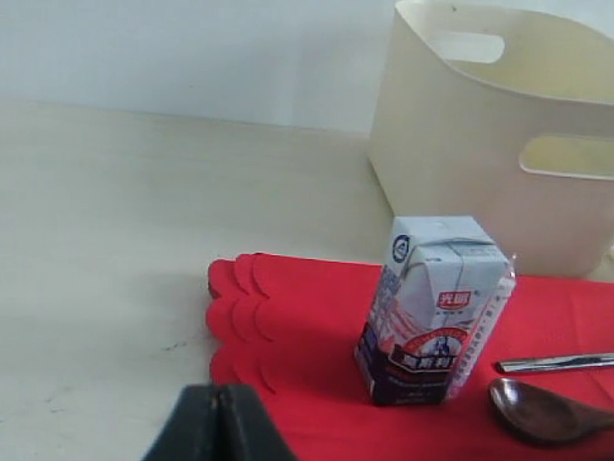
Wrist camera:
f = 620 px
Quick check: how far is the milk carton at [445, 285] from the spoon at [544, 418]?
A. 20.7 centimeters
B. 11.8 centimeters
B. 11.8 centimeters
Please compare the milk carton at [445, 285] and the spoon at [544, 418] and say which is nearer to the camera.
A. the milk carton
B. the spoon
A. the milk carton
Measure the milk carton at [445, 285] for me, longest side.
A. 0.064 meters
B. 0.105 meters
B. 0.105 meters
